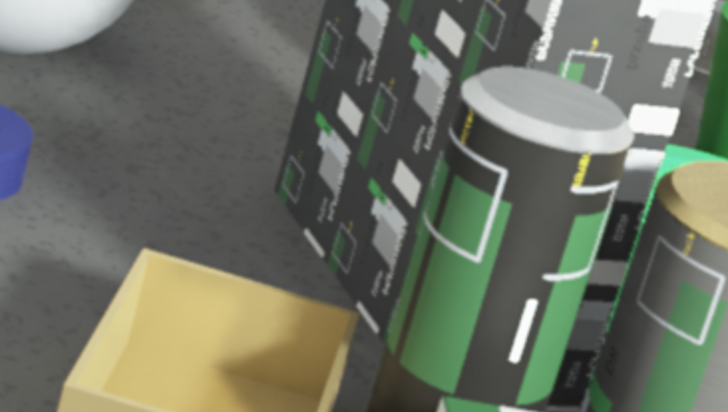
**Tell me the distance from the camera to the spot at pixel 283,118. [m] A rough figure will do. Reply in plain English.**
1.01 meters or so.

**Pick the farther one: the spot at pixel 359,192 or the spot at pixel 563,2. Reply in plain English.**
The spot at pixel 359,192.

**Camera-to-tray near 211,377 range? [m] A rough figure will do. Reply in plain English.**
0.78 meters or so.

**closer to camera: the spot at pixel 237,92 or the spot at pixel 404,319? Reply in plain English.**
The spot at pixel 404,319 is in front.

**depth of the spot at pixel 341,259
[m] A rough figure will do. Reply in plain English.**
Approximately 0.87 meters.

